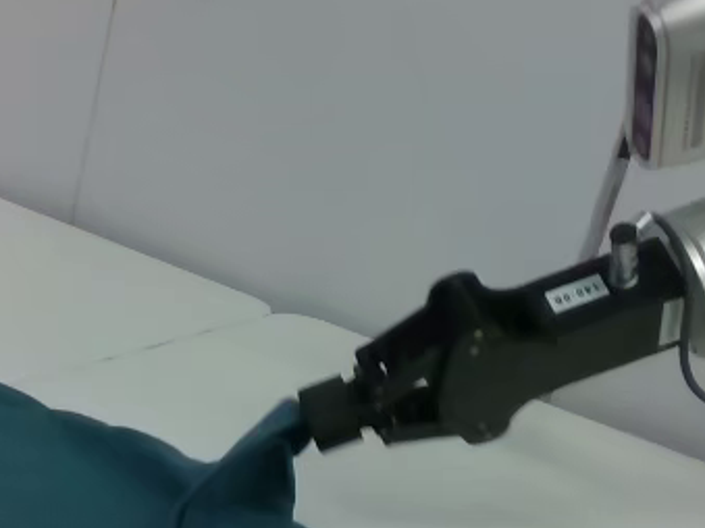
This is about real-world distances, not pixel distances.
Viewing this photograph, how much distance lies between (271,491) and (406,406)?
0.223 ft

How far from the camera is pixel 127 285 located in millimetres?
847

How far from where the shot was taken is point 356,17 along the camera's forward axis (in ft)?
2.858

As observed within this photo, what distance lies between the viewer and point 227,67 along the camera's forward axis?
0.911 metres

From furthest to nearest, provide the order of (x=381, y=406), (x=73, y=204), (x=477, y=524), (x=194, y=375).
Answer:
(x=73, y=204) > (x=194, y=375) > (x=477, y=524) > (x=381, y=406)

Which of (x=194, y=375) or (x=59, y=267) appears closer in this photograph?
(x=194, y=375)

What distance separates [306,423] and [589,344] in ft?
0.392

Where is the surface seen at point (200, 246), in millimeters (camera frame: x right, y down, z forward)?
(-112, -13, 935)

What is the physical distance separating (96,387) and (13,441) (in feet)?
0.369

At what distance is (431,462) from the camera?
66.5 cm

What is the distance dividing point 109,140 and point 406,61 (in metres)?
0.242

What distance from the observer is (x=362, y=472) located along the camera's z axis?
62.3 cm

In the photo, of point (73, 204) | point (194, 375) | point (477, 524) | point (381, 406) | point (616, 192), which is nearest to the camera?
point (381, 406)

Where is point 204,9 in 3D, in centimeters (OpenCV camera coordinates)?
(-10.6, -18.2, 91.3)

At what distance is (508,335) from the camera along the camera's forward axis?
47.8 centimetres

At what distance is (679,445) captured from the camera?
81.5cm

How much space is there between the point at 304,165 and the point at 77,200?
0.638 ft

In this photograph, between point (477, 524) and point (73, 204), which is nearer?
point (477, 524)

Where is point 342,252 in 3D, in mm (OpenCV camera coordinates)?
(-7, -8, 892)

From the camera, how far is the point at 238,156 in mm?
915

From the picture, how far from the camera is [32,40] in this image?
0.972 metres

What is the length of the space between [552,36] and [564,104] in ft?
0.142
